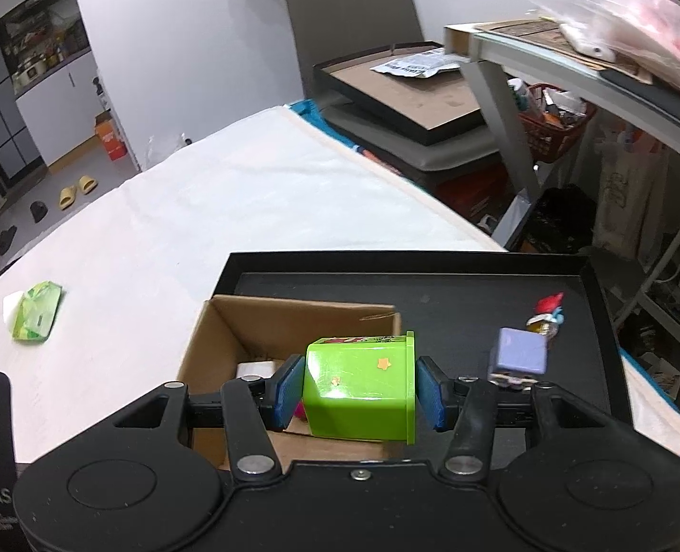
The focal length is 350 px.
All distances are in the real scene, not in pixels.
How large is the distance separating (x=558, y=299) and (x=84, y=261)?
2.176 ft

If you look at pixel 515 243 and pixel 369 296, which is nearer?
pixel 369 296

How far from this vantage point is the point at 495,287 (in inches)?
13.38

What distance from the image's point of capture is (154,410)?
0.078 m

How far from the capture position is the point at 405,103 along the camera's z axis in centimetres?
62.9

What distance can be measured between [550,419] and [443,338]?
0.255 metres

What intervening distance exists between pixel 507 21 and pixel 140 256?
1.951ft

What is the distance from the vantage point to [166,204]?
53.3 centimetres

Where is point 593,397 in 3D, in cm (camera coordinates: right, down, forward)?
(22.9, 11.2, 24.9)

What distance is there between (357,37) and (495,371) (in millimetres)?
827

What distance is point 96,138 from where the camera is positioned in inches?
77.39

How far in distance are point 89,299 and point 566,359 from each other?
23.54 inches

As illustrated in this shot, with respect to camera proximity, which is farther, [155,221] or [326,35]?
[326,35]

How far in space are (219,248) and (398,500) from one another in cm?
43.3

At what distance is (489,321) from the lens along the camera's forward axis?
317 mm

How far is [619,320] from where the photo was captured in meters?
0.571

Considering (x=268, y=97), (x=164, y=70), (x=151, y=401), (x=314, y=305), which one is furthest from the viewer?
(x=268, y=97)

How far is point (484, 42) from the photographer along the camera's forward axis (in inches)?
11.24

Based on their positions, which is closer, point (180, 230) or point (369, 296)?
point (369, 296)

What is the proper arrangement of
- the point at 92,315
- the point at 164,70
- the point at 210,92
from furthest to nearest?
the point at 210,92, the point at 164,70, the point at 92,315

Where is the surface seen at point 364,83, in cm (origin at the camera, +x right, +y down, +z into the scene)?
(4.7, -40.6, 67.1)

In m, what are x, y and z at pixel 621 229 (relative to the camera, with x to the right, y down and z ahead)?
(0.490, -0.084, 0.473)

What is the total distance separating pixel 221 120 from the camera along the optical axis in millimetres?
1468
